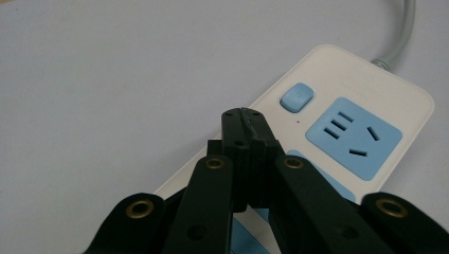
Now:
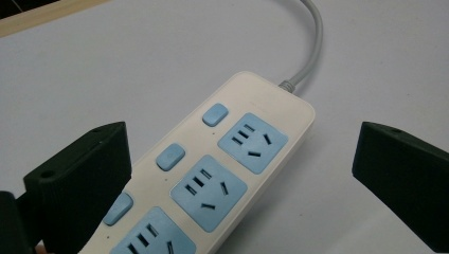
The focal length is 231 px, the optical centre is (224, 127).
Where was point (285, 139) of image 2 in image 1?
[398, 134]
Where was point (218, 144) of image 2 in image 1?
[307, 136]
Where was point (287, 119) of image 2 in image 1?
[396, 107]
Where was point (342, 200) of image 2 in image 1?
out of view
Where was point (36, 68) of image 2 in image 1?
[62, 35]
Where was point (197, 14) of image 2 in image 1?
out of view
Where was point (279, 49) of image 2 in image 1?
[353, 23]
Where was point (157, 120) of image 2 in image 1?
[208, 101]
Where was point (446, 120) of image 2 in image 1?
out of view
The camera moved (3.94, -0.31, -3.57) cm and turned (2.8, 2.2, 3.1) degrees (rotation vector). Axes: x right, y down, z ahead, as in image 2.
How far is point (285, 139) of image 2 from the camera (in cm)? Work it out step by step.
Same point in image 1: (398, 134)
Lens distortion: small
With the camera's turn undone = (398, 134) rotated by (-2.8, -2.2, -3.1) degrees = (385, 136)
Parallax in x = 385 - 285 = 100 px
Pixels from centre = 385 - 224 = 161 px
Depth = (focal length * move right - pixels from centre * move ahead) / parallax = (231 * 3.94 - 161 * (-3.57)) / 100 = (910.14 - (-574.77)) / 100 = 1484.91 / 100 = 14.8 cm
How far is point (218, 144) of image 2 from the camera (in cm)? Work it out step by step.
Same point in image 1: (307, 136)
Lens distortion: small
With the camera's turn undone = (307, 136) rotated by (-2.8, -2.2, -3.1) degrees = (298, 143)
Parallax in x = 298 - 218 = 80 px
Pixels from centre = 298 - 224 = 74 px
Depth = (focal length * move right - pixels from centre * move ahead) / parallax = (231 * 3.94 - 74 * (-3.57)) / 80 = (910.14 - (-264.18)) / 80 = 1174.32 / 80 = 14.7 cm
